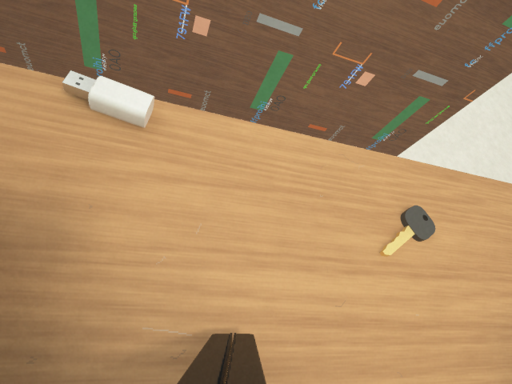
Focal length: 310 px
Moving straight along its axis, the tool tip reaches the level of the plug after 2 cm.
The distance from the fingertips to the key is 12 cm.
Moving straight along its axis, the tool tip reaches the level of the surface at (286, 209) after 4 cm.
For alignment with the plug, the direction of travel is left.
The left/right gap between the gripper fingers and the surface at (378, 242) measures 8 cm right.
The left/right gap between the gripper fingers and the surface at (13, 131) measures 9 cm left.
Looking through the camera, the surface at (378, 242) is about 17 cm away.
